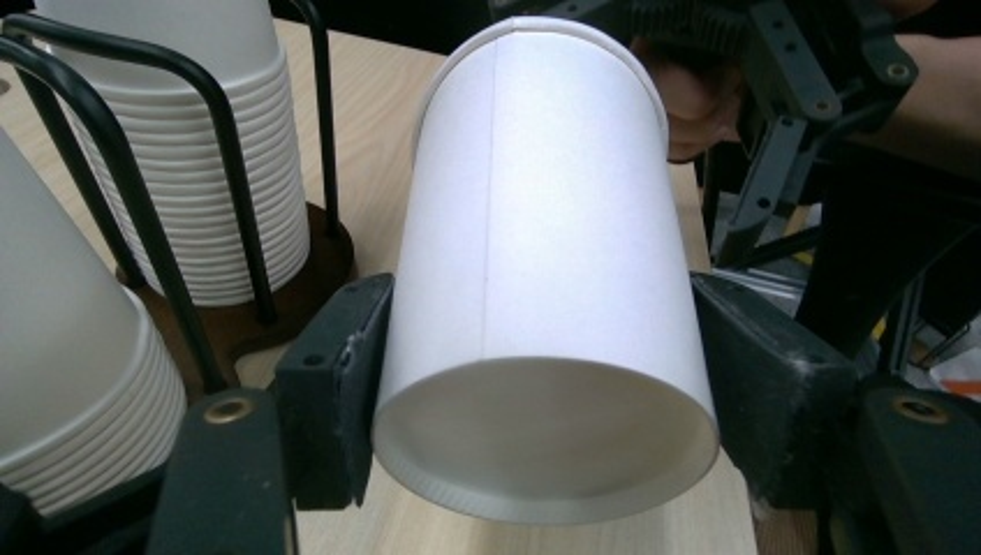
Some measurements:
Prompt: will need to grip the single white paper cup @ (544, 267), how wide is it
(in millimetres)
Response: Maybe 46mm.

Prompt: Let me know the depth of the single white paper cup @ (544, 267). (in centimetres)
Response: It's 6.7cm away.

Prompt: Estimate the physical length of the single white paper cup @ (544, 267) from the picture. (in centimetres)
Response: Around 9.6cm long.

